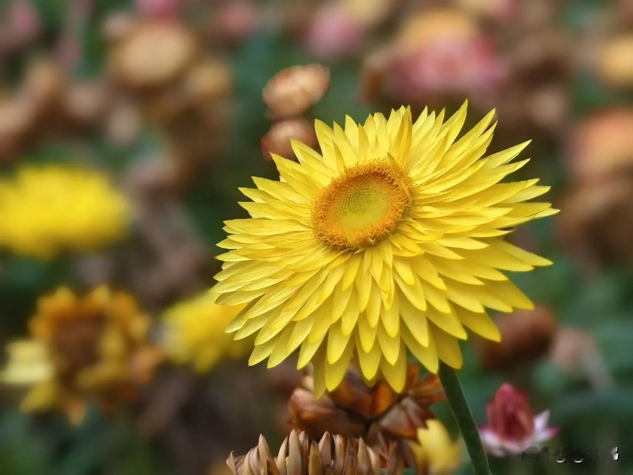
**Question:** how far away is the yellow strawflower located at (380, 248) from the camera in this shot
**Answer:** approx. 23.0 centimeters

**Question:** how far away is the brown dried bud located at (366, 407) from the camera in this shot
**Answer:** approx. 24.2 centimeters

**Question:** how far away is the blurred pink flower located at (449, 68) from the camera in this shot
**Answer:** approx. 46.8 centimeters

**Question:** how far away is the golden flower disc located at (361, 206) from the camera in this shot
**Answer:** approx. 23.6 centimeters

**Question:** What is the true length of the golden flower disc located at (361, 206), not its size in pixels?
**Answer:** approx. 2.1 centimeters

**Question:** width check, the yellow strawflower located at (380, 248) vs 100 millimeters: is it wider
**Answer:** no

